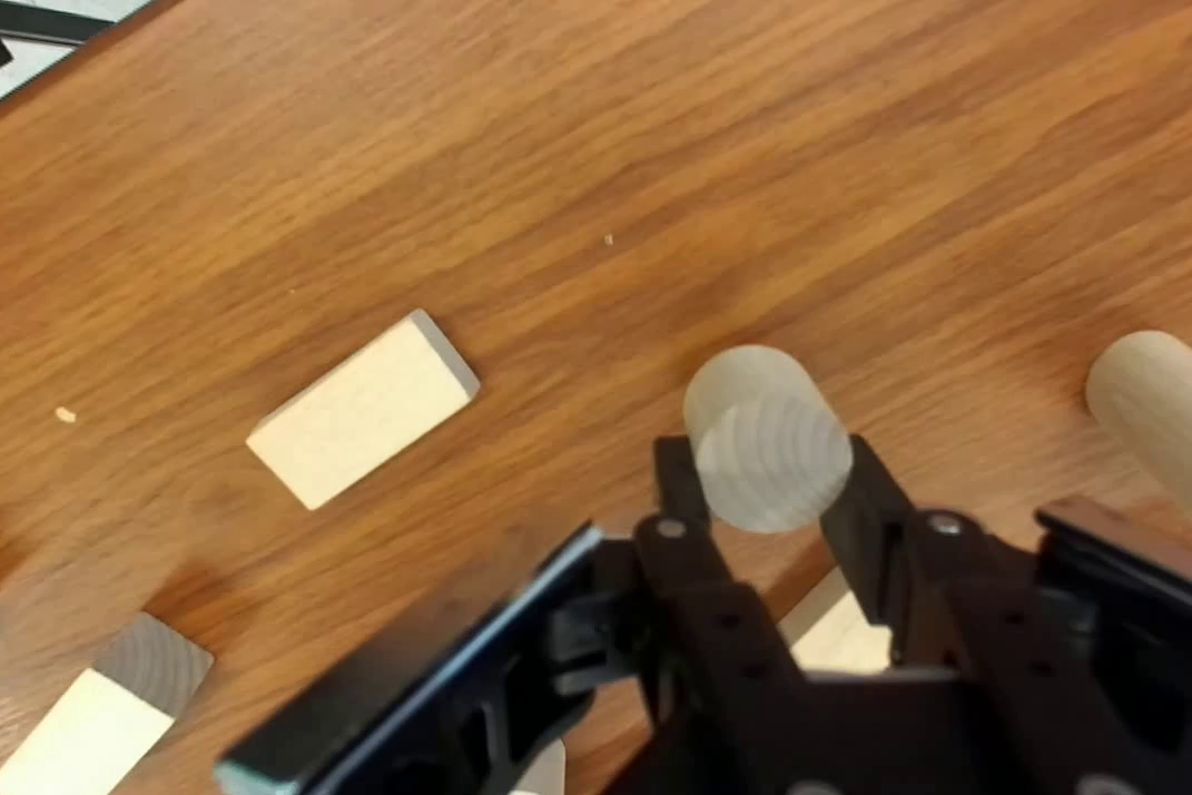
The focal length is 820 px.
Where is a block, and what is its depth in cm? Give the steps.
Position in the image: (402, 385)
Opposite edges: (276, 475), (453, 347)
Span in pixels = √((453 - 276)² + (475 - 347)²) = 218 px
True span ≈ 6.2 cm
Distance from the camera = focal length × true span / span in pixels = 820 × 6.2 / 218 = 23.3 cm
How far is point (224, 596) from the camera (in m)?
0.261
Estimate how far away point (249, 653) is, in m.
0.269
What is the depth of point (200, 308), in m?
0.229
